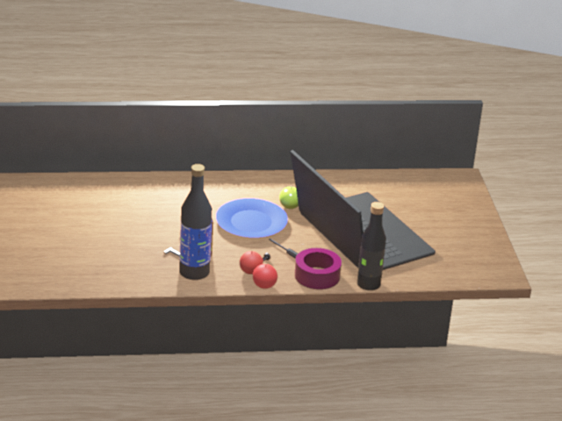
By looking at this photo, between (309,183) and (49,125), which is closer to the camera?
(309,183)

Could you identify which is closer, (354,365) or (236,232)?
(236,232)

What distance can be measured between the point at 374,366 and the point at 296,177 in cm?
91.7

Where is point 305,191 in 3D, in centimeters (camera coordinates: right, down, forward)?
(6.2, -4.9, 387.5)

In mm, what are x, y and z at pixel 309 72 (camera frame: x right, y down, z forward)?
(118, -570, 6184)

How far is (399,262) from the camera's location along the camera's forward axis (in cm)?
379.0

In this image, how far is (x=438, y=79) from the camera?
620.0cm

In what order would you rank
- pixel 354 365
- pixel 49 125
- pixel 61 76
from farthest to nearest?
pixel 61 76 → pixel 354 365 → pixel 49 125

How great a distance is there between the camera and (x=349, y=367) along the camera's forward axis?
4.558 metres

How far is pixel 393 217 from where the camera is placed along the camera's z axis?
3.966 meters

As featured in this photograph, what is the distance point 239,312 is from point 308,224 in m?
0.665

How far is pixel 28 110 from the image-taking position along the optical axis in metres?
4.053

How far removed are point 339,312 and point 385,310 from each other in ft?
0.462

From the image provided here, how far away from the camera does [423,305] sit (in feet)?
15.013

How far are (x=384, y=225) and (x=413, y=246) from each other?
11.2 centimetres

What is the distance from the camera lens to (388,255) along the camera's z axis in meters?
3.811

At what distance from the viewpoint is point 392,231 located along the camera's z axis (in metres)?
3.905

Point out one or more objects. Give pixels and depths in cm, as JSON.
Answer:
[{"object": "laptop", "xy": [348, 218], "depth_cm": 369.5}]
